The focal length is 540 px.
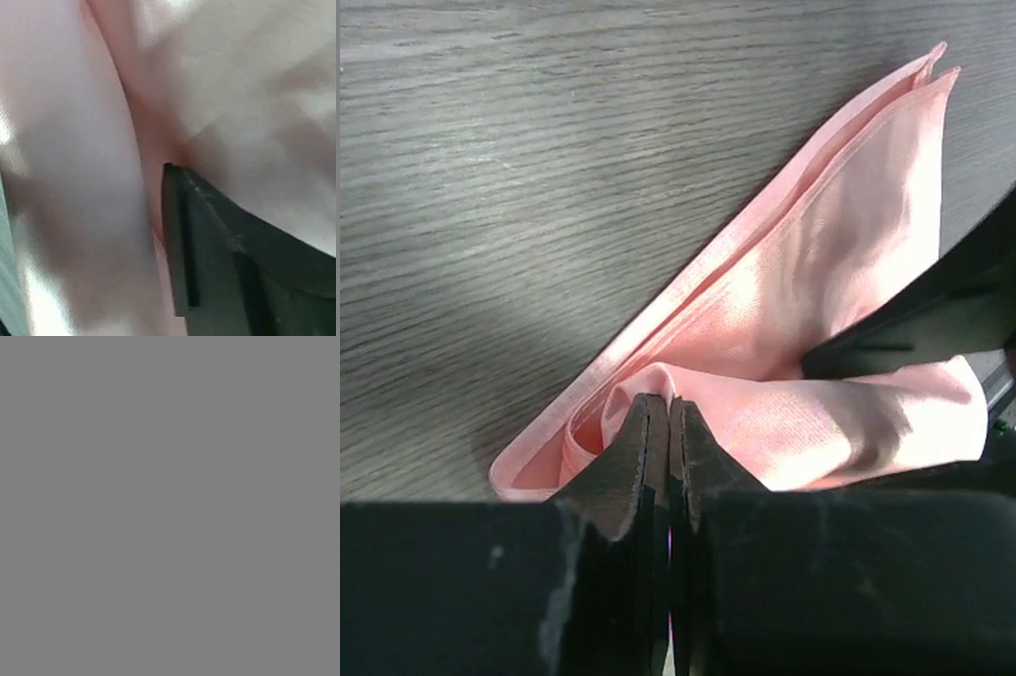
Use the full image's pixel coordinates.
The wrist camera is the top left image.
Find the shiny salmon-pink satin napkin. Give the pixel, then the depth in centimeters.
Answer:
(263, 59), 12.8 centimeters

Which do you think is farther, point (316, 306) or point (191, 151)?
point (191, 151)

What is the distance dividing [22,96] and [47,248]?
40 millimetres

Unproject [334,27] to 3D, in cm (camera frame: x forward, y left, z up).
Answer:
(11.7, -3.5, 3.0)

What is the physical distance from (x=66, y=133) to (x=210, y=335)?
0.06m

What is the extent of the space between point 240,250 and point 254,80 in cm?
5.5

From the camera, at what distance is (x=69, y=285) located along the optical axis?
0.14 metres

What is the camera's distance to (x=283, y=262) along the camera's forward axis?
0.279 ft

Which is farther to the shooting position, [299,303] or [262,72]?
[262,72]

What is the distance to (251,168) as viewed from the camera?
0.14 metres

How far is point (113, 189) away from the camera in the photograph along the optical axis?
141 mm

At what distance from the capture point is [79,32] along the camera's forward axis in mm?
137

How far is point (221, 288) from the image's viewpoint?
0.10 meters

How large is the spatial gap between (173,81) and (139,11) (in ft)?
0.07

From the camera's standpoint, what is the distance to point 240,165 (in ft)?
0.47

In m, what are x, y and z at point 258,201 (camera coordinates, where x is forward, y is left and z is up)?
(0.147, -0.023, -0.008)

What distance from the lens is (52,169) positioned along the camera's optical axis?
0.443ft

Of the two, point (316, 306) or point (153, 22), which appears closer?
point (316, 306)
